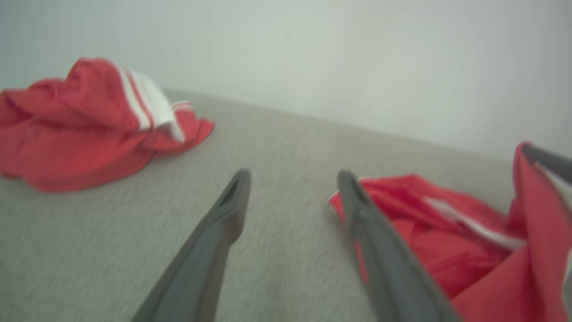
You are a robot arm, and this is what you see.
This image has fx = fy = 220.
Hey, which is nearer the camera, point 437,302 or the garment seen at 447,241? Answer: point 437,302
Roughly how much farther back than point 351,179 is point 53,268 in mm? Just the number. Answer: 52
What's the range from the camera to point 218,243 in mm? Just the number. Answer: 70
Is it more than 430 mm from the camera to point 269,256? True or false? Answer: false
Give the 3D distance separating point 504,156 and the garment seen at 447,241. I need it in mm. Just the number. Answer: 767
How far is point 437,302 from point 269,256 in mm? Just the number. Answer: 150
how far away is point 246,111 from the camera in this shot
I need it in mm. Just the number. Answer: 407
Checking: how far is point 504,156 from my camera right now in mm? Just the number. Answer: 700
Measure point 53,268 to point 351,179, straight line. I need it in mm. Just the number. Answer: 216
